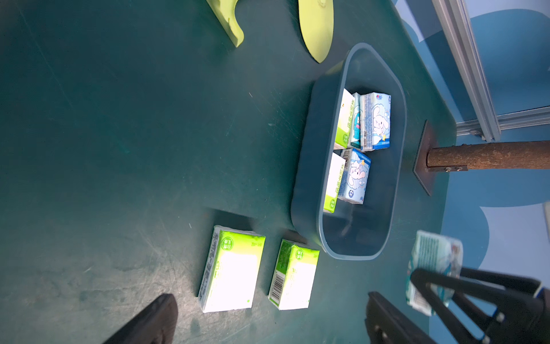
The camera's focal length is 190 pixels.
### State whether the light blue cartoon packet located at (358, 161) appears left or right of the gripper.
right

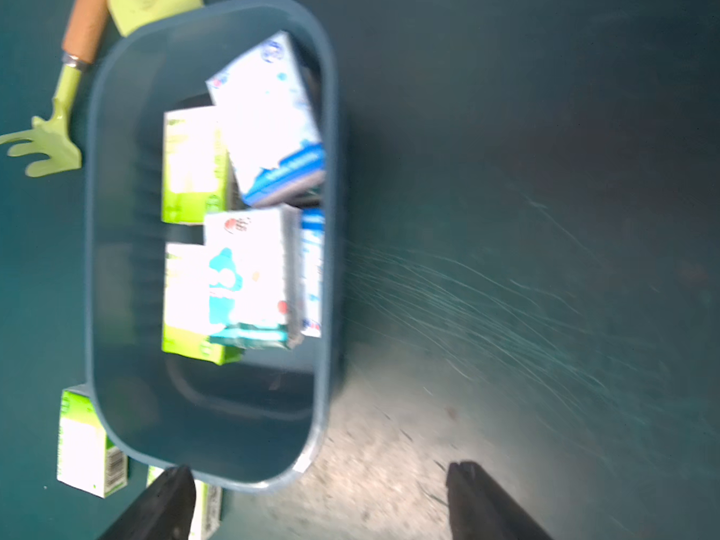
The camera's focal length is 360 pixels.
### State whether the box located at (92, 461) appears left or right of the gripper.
left

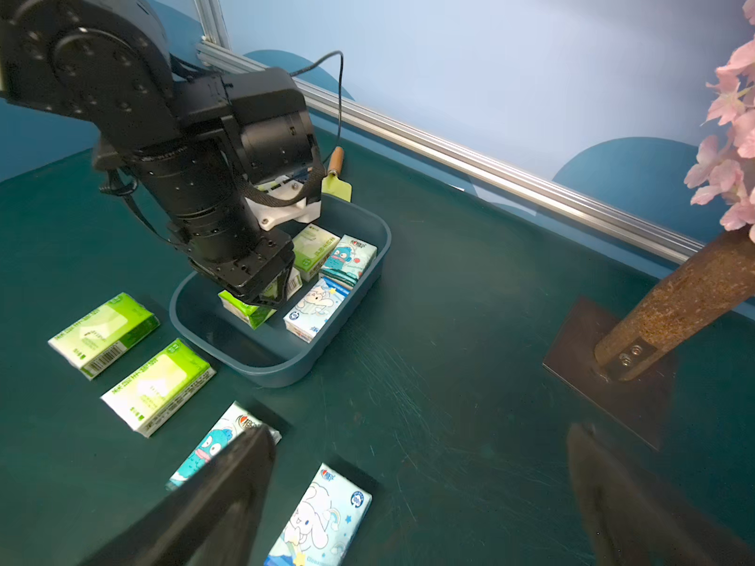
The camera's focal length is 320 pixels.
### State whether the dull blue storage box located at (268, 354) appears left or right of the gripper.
left

